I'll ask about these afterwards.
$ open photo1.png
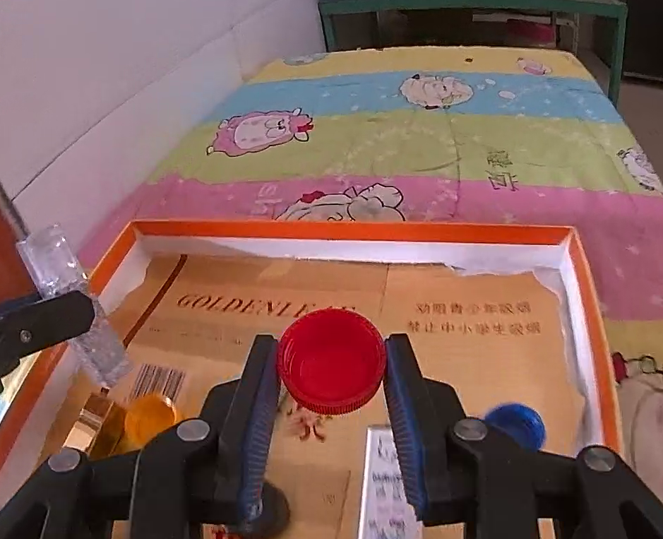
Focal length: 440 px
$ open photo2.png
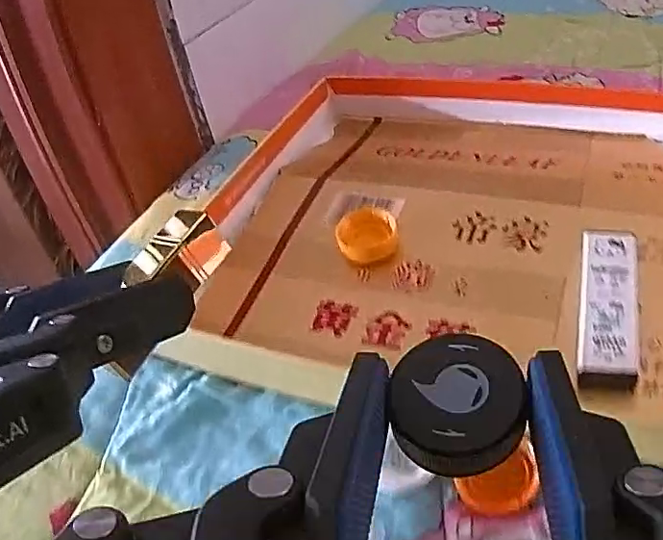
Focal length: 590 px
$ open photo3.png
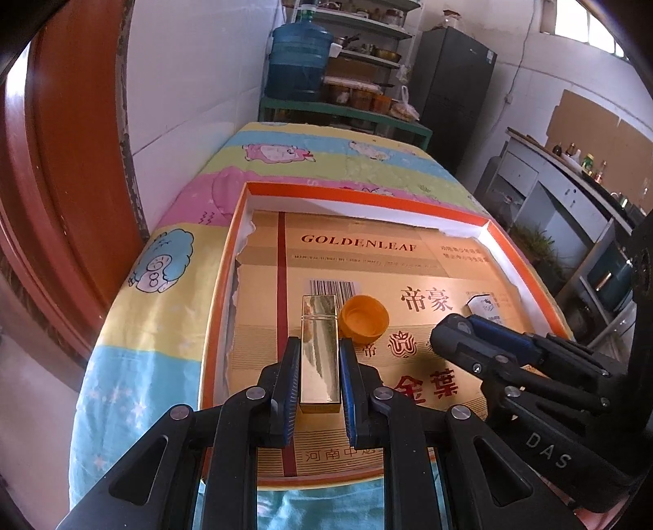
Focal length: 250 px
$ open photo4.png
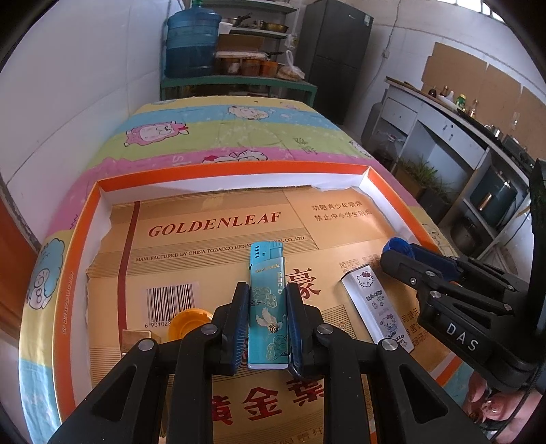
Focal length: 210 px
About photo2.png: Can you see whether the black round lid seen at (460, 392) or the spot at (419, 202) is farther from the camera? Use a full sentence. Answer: Ranking the black round lid seen at (460, 392) and the spot at (419, 202) by depth, the farther comes out as the spot at (419, 202).
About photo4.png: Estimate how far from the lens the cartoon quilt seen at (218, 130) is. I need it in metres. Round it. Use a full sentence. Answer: The cartoon quilt seen at (218, 130) lies at roughly 0.31m from the camera.
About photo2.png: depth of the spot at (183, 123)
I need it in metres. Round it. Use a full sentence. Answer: By my estimate, the spot at (183, 123) is 0.43m from the camera.
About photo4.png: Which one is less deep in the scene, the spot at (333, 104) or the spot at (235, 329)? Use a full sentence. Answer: Between the spot at (333, 104) and the spot at (235, 329), the lens is nearest to the spot at (235, 329).
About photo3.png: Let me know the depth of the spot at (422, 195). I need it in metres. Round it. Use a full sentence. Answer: The camera depth at the spot at (422, 195) is 0.36m.
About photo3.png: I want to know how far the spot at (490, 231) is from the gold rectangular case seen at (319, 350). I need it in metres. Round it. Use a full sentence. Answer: From the spot at (490, 231) to the gold rectangular case seen at (319, 350) it is 0.29m.
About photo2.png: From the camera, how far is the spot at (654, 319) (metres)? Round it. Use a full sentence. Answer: The depth of the spot at (654, 319) is 0.23m.
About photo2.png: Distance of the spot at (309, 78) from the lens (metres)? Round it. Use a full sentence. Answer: The spot at (309, 78) appears at a camera distance of 0.50m.
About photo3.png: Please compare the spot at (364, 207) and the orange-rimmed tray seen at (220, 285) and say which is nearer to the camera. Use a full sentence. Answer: Depth-wise, of the spot at (364, 207) and the orange-rimmed tray seen at (220, 285), the nearer is the orange-rimmed tray seen at (220, 285).
